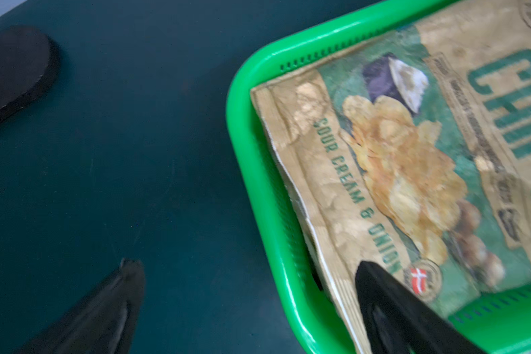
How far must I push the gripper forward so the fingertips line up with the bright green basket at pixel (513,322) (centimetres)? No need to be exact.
3 cm
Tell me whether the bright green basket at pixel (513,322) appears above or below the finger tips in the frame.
Below
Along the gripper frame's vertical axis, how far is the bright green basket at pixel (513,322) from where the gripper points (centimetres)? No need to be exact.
8 cm down
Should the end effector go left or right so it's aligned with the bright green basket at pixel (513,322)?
Right
